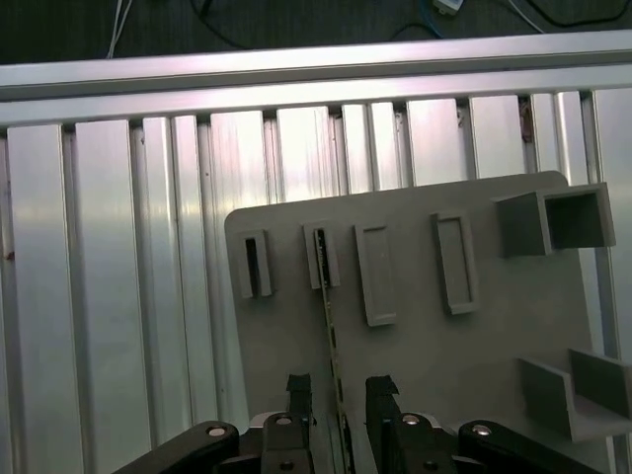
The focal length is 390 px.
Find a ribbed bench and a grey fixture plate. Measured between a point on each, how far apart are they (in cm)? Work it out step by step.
Ribbed bench: pixel (110, 296), depth ≈ 22.8 cm
Grey fixture plate: pixel (494, 327), depth ≈ 22.8 cm
Gap in the image plane ≈ 22.6 cm
Depth gap = 22.8 − 22.8 = 0.0 cm
Straight-line distance = √(gap in the image plane² + depth gap²) = √(22.6² + 0.0²) = 22.6 cm
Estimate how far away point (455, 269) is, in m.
0.220
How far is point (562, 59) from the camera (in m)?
0.246
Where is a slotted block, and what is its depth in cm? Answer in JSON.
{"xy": [321, 259], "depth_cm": 20.7}
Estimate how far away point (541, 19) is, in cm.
111.3
